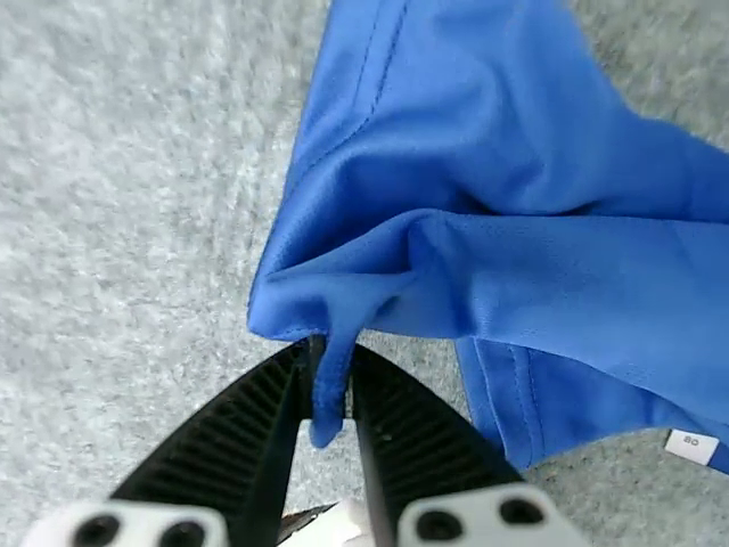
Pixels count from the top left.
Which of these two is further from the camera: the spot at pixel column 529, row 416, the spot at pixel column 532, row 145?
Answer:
the spot at pixel column 529, row 416
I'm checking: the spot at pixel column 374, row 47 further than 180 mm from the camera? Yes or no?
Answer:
no
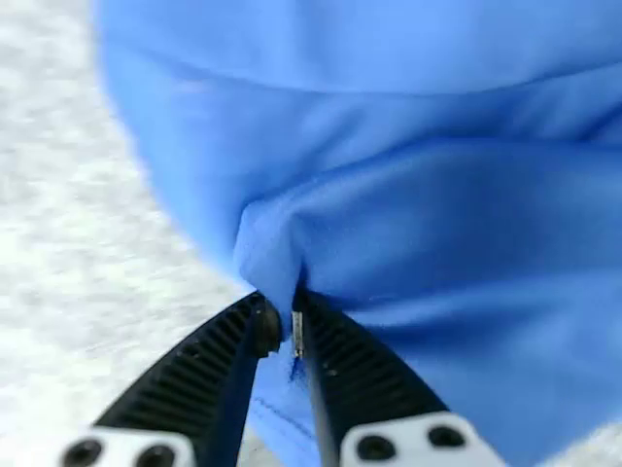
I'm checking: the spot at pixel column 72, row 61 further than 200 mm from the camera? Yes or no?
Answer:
no
